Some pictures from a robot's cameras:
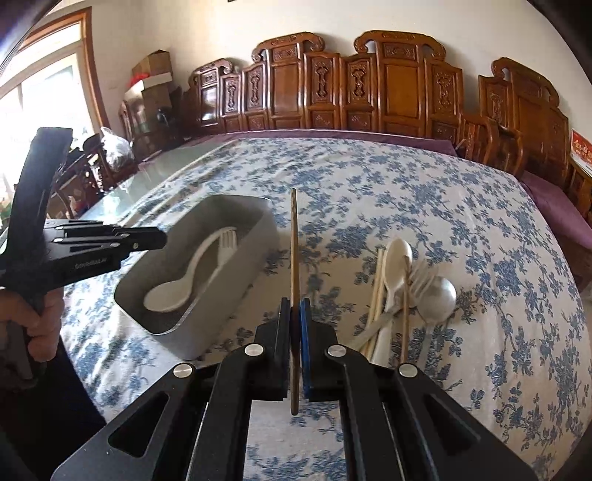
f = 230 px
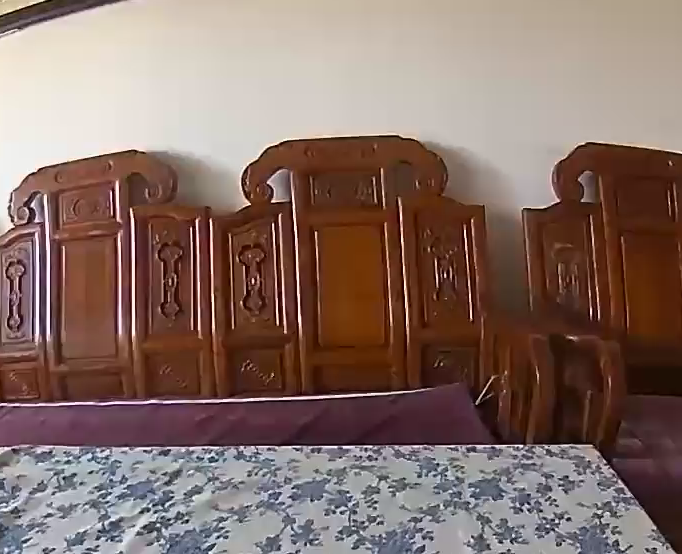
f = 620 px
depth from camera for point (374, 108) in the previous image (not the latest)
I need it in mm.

1023

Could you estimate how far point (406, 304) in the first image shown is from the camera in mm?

197

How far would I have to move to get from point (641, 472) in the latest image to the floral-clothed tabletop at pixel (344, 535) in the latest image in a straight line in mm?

633

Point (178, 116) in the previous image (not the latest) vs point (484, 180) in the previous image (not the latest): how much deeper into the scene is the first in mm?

1235

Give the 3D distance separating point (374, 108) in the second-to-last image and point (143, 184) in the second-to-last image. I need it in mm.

1171

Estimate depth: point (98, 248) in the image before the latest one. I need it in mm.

108

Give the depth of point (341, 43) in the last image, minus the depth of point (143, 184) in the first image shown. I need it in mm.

976

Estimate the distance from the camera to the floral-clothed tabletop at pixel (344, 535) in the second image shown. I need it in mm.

638

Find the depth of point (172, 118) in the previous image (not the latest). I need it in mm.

1500

